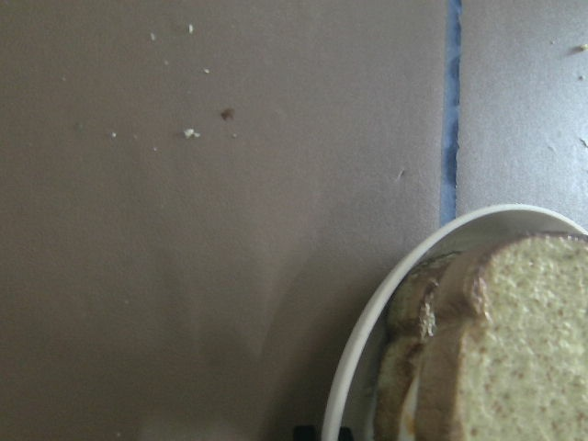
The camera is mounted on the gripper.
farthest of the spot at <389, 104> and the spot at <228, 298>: The spot at <389, 104>.
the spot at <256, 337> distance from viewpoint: 15.7 centimetres.
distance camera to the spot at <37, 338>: 12.8 centimetres.
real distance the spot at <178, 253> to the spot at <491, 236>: 13.5 centimetres.
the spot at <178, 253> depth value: 14.7 centimetres.
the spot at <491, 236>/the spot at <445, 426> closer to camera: The spot at <445, 426>.
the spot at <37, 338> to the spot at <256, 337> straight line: 7.0 centimetres.
